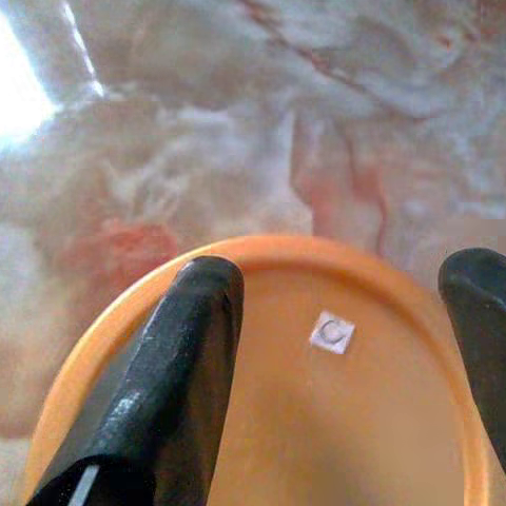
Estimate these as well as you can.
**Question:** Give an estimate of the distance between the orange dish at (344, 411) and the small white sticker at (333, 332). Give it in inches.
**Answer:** 1.0

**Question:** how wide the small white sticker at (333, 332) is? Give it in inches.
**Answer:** 0.5

